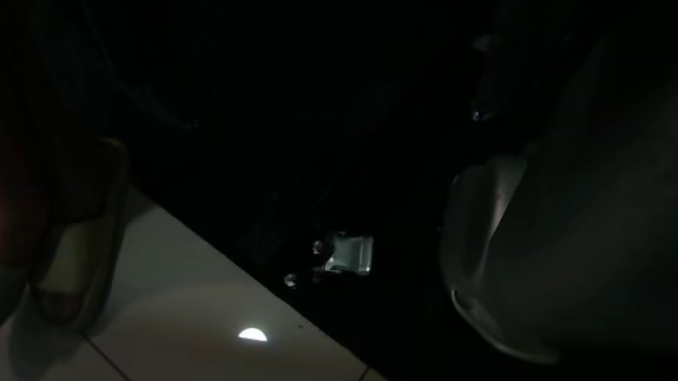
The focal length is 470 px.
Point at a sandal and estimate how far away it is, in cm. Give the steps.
Location: (71, 289)
Endpoints: (51, 321), (127, 184)
Span in the image = √((127 − 51)² + (321 − 184)²) = 157 px
Actual span ≈ 19.1 cm
Depth = focal length × actual span / span in the image = 470 × 19.1 / 157 = 57.2 cm
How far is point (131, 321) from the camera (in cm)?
57.0
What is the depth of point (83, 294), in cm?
56.1
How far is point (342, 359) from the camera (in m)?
0.51
